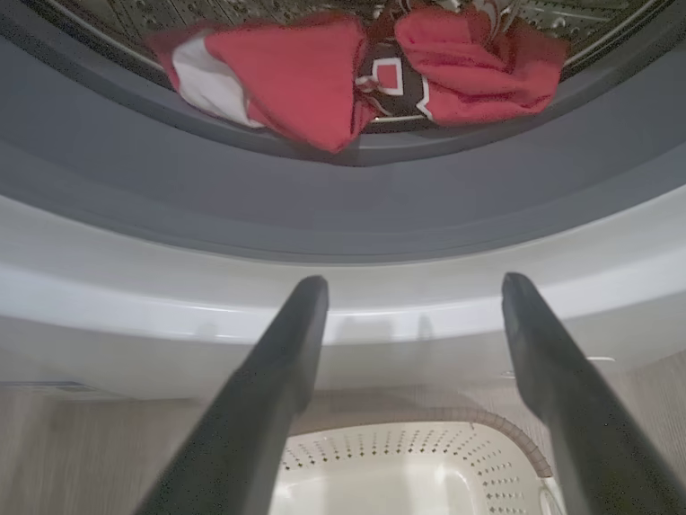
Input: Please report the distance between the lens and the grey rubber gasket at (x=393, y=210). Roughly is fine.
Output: 9 inches
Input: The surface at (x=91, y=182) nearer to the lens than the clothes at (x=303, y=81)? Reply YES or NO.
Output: YES
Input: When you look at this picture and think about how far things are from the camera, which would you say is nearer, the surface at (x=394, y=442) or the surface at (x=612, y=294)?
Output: the surface at (x=612, y=294)
